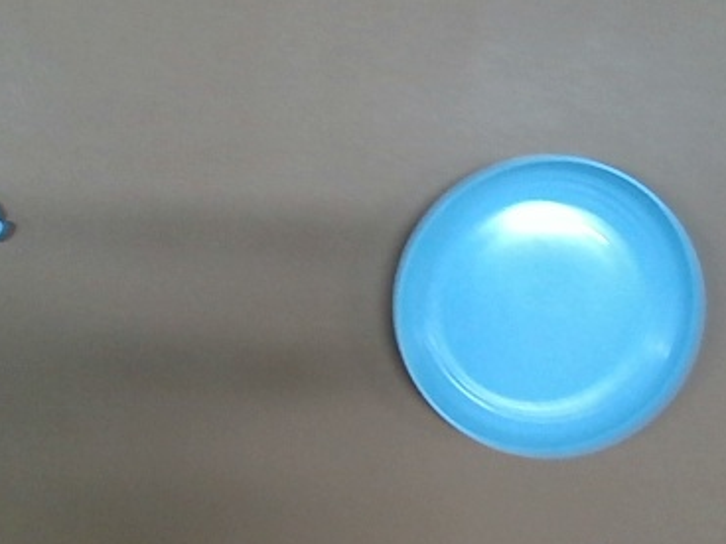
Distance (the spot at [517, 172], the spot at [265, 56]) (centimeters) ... 18
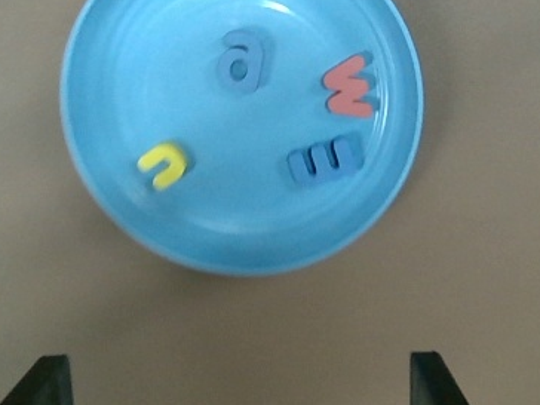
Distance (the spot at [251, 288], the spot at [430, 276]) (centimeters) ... 12
